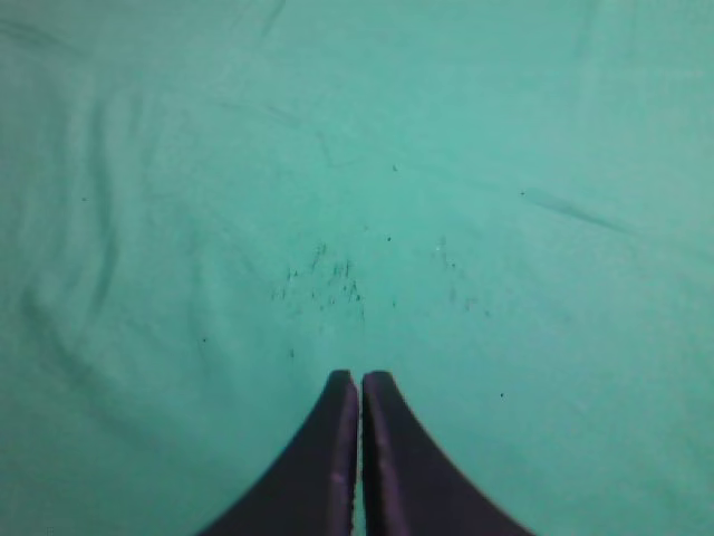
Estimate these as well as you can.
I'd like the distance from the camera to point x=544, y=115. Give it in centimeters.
38.5 cm.
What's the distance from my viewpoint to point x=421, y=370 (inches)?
12.3 in.
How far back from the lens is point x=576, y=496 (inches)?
11.0 in.
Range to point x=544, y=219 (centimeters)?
35.0 cm.
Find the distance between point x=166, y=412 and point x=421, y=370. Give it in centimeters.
14.4 cm.
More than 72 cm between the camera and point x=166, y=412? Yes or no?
No.
